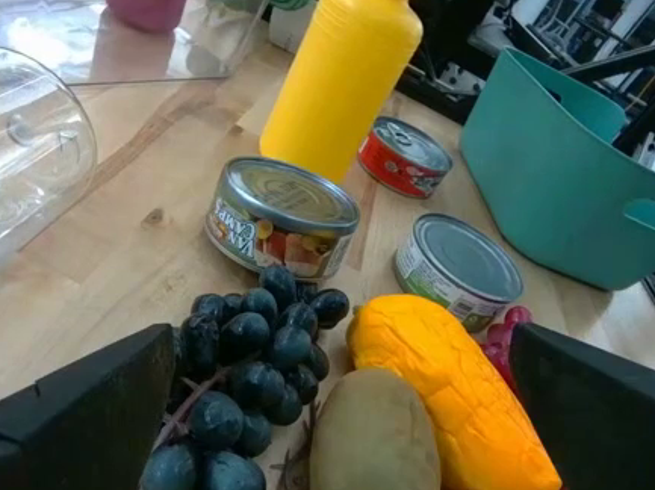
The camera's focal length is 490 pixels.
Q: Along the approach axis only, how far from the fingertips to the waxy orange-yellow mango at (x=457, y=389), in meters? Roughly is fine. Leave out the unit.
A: 0.08
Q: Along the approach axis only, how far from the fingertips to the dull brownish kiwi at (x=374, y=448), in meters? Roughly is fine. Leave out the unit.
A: 0.04
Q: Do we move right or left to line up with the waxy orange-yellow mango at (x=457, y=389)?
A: right
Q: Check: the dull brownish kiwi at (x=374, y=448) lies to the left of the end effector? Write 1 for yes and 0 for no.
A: 0
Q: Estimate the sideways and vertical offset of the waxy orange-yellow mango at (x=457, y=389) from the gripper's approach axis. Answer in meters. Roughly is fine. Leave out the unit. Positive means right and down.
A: [0.06, 0.07]
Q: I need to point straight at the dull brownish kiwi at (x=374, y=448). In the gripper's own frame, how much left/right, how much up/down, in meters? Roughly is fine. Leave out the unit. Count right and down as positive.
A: [0.02, 0.07]
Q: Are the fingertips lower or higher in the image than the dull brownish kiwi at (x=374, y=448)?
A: higher
